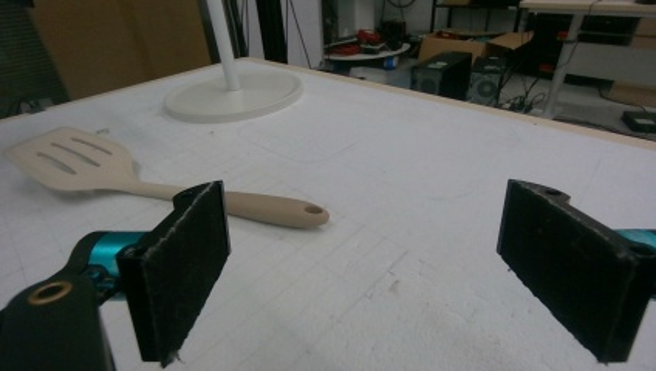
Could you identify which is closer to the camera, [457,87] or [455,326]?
[455,326]

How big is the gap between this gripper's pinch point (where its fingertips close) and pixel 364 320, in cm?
10.1

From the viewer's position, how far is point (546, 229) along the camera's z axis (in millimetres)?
80

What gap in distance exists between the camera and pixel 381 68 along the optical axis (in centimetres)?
292.0

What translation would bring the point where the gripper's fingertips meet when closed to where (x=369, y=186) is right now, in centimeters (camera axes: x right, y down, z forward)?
(2.7, -0.5, 18.2)

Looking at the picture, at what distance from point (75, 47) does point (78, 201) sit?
63.36 inches

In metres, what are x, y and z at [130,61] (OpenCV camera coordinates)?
(-0.986, -0.621, 1.672)

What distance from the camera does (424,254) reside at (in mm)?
224

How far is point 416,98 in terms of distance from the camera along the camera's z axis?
1.534 ft

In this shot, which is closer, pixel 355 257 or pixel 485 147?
pixel 355 257

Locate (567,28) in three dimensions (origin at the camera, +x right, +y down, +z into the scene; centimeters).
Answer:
(158.6, -103.8, 221.1)

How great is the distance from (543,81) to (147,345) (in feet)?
9.08

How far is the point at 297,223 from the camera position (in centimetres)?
24.6

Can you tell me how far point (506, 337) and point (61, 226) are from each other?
332 millimetres

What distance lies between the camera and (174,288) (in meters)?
0.07

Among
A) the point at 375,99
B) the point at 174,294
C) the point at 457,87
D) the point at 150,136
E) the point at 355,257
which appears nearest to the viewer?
the point at 174,294

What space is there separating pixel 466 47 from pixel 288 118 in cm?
234.2

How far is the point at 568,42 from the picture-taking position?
60.70 inches

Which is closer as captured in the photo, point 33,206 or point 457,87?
point 33,206

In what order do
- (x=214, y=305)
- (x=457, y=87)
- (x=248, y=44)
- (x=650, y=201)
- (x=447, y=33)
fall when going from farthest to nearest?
1. (x=447, y=33)
2. (x=457, y=87)
3. (x=248, y=44)
4. (x=650, y=201)
5. (x=214, y=305)

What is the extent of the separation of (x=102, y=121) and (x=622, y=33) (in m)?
2.37

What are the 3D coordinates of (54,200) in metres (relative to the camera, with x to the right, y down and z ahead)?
(-0.252, 0.014, 0.308)

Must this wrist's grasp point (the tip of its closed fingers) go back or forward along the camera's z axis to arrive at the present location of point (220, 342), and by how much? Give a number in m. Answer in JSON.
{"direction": "forward", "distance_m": 0.068}

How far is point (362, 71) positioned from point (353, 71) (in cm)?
7.9

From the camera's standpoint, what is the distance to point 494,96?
5.312 feet

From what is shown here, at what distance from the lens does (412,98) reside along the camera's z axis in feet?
1.54

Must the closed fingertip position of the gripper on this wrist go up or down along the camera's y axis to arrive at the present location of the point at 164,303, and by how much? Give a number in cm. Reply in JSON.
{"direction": "down", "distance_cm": 1.8}
